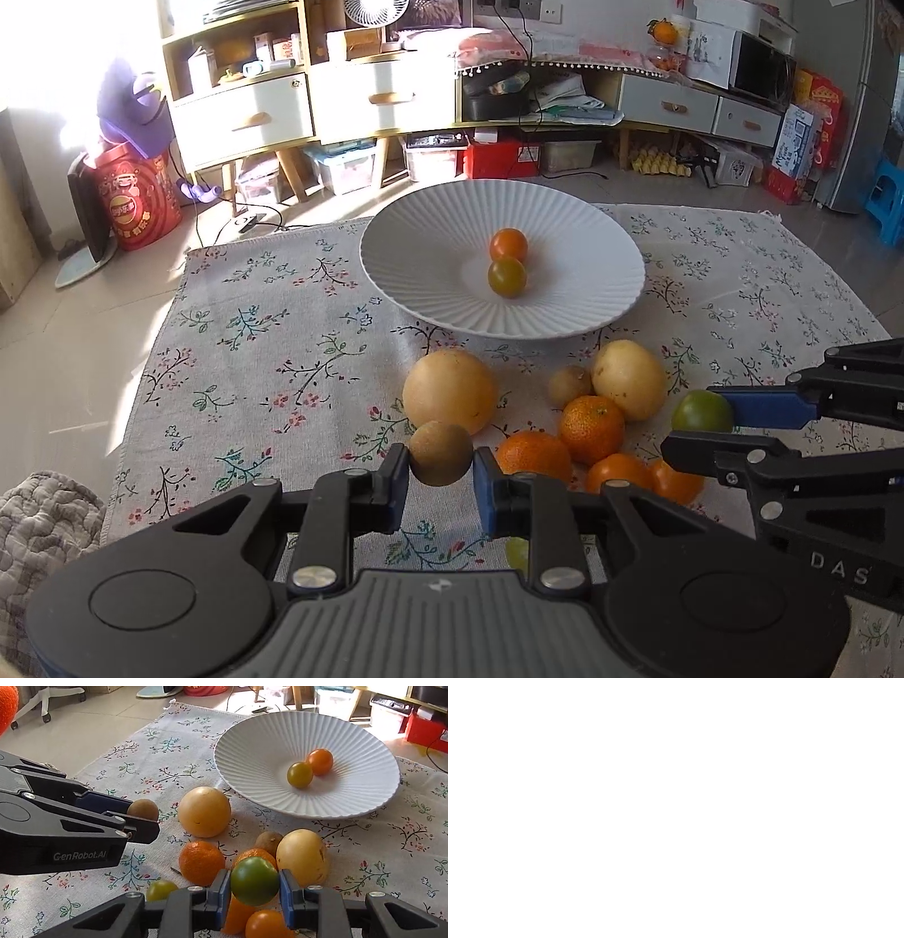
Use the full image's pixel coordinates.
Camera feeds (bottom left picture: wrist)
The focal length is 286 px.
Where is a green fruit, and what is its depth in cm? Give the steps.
Location: (255, 880)
Opposite edges: (236, 864), (271, 899)
Size in the image = √((271 - 236)² + (899 - 864)²) = 49 px
Actual size ≈ 2.4 cm
Distance from the camera = focal length · actual size / size in the image = 286 · 2.4 / 49 = 14.0 cm
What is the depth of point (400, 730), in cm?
110.4
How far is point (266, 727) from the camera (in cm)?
36.6
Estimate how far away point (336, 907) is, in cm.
8.1
